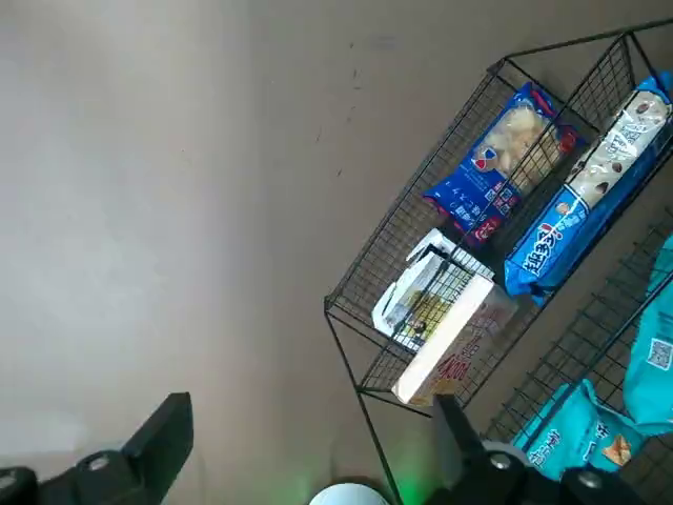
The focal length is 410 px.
Would you say the teal chip bag located at [648, 383] is less than 31cm from the gripper's fingertips?
=> Yes.
